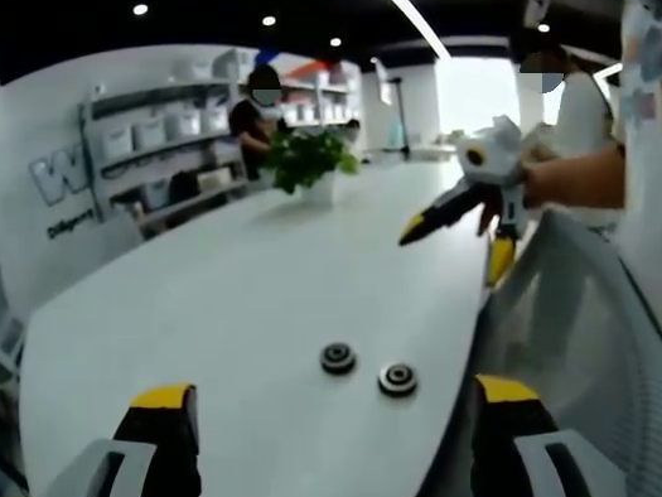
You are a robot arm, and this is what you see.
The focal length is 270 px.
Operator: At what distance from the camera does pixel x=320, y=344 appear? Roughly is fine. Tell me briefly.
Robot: 350 mm, roughly.
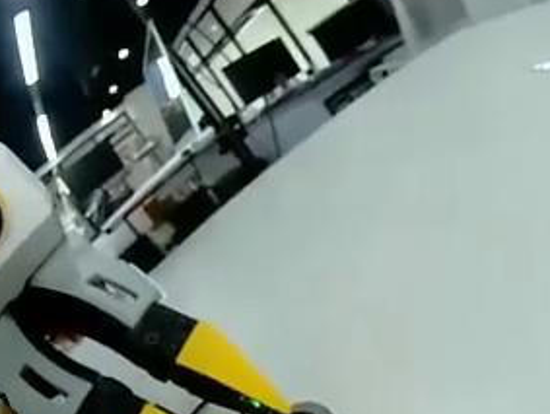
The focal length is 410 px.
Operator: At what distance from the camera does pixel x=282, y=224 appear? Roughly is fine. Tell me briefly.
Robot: 413 mm, roughly.
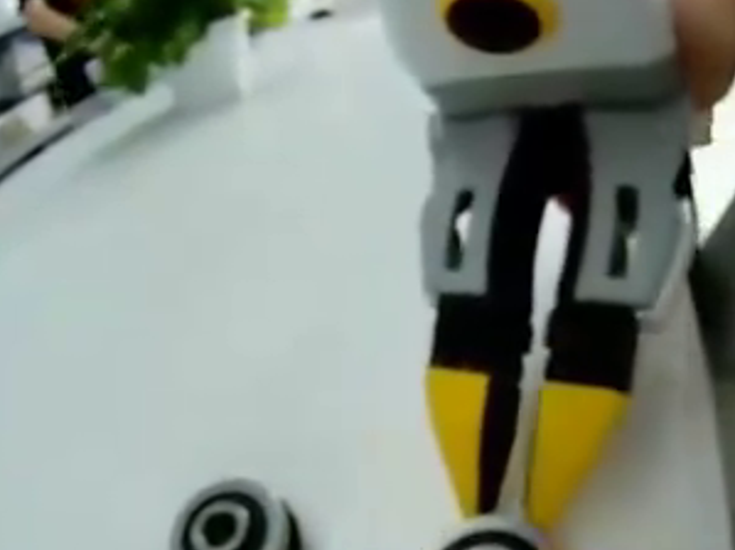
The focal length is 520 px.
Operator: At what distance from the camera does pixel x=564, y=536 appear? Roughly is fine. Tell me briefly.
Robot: 131 mm, roughly.
